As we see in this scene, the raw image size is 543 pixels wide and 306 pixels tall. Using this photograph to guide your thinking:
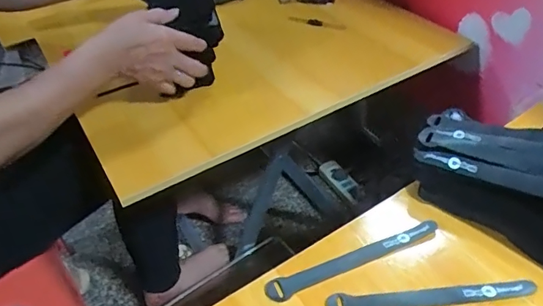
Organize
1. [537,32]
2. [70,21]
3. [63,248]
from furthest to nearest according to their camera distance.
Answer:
[63,248] → [70,21] → [537,32]

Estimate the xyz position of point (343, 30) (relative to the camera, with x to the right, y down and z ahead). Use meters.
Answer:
(0.128, -0.217, 0.822)

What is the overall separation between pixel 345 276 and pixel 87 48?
0.510 m

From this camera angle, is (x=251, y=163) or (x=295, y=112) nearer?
(x=295, y=112)

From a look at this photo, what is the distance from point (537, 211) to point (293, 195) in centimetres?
80.9

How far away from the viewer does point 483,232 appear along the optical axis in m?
0.514

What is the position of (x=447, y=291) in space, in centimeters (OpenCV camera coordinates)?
(17.4, 13.7, 46.0)

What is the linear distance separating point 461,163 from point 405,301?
0.170 metres

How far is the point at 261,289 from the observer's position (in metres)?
0.481

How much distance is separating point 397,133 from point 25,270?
35.51 inches

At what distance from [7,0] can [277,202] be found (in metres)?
0.856

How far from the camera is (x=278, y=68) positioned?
83.7 centimetres

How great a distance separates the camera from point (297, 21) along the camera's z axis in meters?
0.896

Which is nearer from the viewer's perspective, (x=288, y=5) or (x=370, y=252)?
(x=370, y=252)

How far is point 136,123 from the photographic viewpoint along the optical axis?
733mm

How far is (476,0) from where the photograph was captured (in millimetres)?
796

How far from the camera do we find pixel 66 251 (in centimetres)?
133.9

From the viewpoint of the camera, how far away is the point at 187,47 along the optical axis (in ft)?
2.198

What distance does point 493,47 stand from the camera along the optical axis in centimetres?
79.5

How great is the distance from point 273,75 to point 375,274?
452mm

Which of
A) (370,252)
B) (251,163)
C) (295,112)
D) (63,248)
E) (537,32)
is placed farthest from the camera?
(63,248)

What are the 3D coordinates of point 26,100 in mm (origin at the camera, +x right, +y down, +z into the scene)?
(-322, -69, 623)

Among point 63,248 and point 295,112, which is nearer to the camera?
point 295,112
